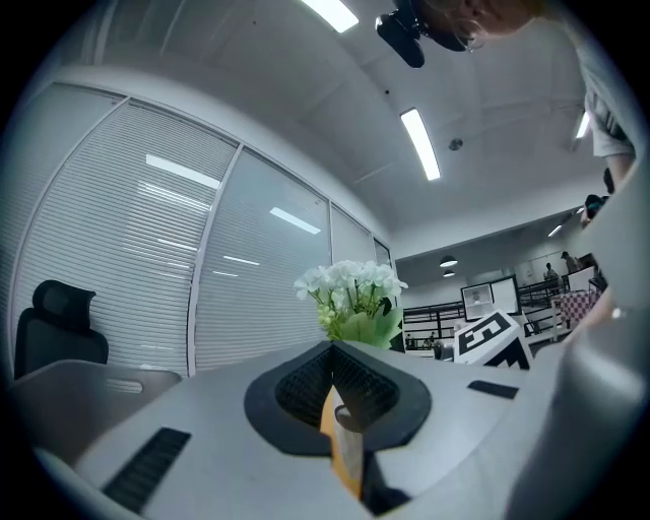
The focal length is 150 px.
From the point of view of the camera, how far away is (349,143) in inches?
83.00

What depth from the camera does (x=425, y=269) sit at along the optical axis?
216.76 inches

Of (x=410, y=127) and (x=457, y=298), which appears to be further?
(x=457, y=298)

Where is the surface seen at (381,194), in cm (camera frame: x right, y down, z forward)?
(118.8, -148.2, 313.4)

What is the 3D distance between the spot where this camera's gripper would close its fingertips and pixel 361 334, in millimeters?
72

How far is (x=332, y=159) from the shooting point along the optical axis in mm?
2133

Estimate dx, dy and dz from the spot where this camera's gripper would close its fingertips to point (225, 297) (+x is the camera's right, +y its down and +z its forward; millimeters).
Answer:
(-561, 142, 623)

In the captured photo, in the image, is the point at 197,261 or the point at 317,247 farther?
the point at 317,247

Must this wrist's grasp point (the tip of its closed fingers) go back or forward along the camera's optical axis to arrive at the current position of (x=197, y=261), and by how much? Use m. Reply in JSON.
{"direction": "forward", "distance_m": 0.547}

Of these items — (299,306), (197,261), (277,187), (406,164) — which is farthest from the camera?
(406,164)

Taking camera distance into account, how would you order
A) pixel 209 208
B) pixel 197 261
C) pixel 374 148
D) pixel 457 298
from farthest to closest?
pixel 457 298 > pixel 374 148 > pixel 209 208 > pixel 197 261

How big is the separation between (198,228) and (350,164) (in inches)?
103.54

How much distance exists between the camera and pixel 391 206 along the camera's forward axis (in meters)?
3.483

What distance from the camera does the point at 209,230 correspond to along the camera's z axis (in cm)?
72.9

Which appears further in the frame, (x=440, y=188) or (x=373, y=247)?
(x=440, y=188)

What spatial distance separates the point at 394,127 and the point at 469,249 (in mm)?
5241

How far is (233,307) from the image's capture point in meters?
0.749

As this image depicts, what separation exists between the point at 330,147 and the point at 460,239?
287.8 cm

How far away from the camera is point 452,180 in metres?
2.545

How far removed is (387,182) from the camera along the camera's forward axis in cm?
281.1

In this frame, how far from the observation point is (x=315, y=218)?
1.469 meters

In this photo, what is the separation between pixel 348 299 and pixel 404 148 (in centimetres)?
306.3

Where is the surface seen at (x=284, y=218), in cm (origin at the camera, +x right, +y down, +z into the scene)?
(-34.3, -34.0, 117.9)

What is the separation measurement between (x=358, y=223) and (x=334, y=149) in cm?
134.7

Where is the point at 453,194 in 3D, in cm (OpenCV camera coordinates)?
(268.9, -143.1, 258.0)

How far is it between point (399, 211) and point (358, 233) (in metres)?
1.899

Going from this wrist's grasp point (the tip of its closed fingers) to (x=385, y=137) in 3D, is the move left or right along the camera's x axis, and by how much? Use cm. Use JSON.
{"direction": "right", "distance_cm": 91.6}
